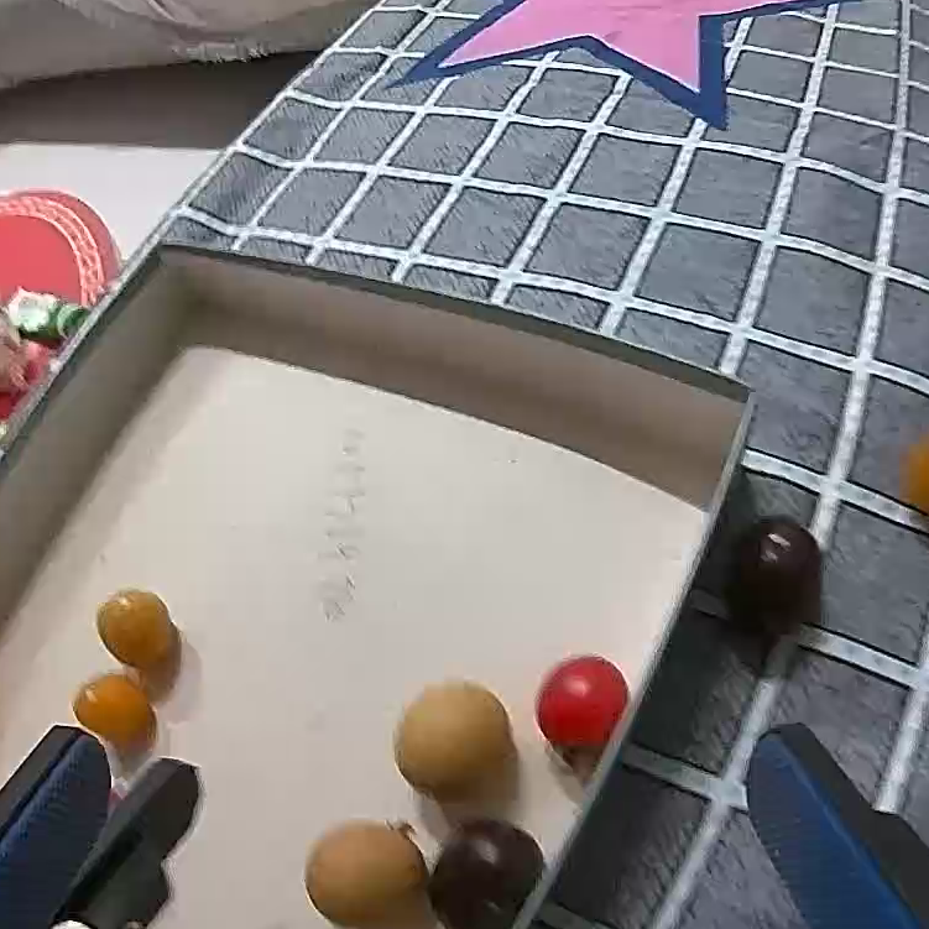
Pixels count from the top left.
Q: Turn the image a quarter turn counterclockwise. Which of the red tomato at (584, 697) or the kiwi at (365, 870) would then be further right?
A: the kiwi
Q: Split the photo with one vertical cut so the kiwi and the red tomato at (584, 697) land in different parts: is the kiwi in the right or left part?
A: left
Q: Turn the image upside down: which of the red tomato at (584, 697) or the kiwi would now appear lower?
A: the red tomato
